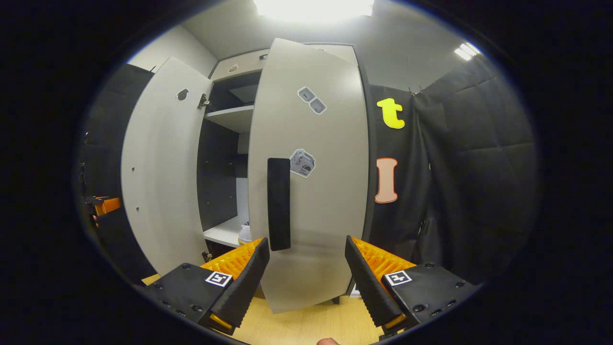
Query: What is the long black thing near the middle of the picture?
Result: A door handle
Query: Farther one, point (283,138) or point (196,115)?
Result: Point (196,115).
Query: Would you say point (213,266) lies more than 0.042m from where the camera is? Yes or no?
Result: Yes.
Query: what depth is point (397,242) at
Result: About 0.840m.
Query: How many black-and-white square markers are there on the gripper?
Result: There are two square markers on the gripper.
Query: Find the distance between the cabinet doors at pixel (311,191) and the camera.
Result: About 0.279m.
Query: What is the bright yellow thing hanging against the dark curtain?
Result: A letter t
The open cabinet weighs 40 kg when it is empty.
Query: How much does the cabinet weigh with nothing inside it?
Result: The cabinet weighs 40 kg when empty.
